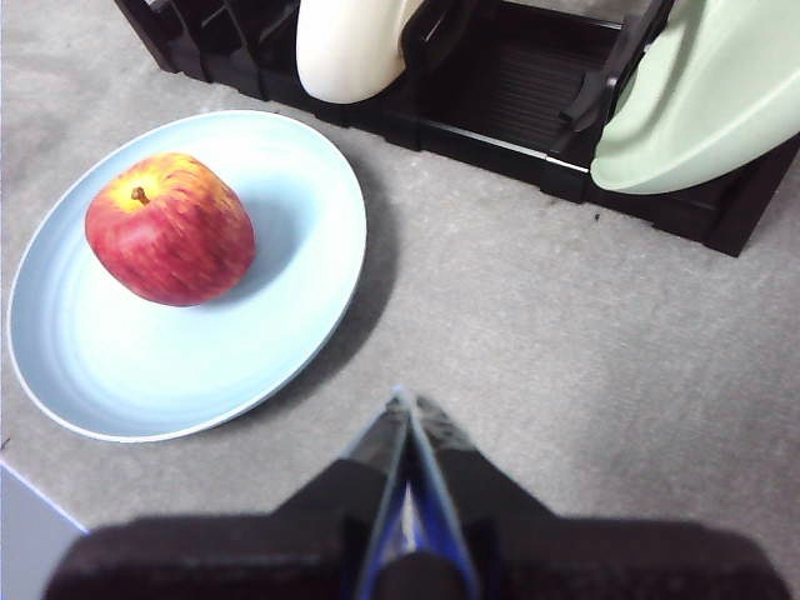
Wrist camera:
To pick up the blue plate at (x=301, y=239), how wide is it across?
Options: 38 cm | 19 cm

19 cm

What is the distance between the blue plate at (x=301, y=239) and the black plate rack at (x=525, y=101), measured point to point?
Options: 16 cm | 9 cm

16 cm

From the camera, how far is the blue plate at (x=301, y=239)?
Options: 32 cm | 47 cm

32 cm

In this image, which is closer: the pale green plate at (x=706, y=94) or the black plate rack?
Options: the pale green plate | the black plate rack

the pale green plate

